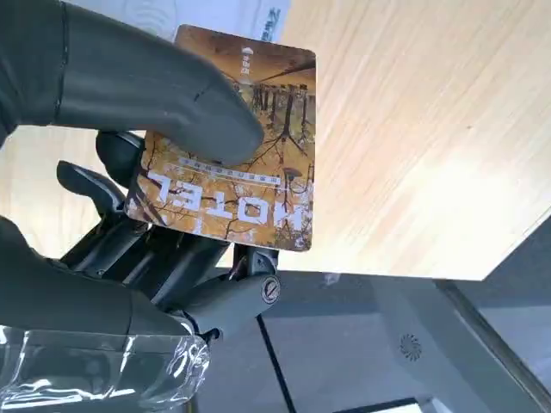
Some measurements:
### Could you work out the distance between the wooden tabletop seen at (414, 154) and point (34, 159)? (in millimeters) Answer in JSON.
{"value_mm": 307}

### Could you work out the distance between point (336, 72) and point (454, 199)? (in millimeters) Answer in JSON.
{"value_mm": 229}

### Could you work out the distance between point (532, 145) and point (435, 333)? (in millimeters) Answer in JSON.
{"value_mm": 1007}

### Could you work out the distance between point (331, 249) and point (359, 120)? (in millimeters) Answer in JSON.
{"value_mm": 147}

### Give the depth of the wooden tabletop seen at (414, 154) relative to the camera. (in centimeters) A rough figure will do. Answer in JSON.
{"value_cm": 35}

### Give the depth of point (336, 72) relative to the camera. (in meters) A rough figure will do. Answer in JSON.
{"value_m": 0.27}

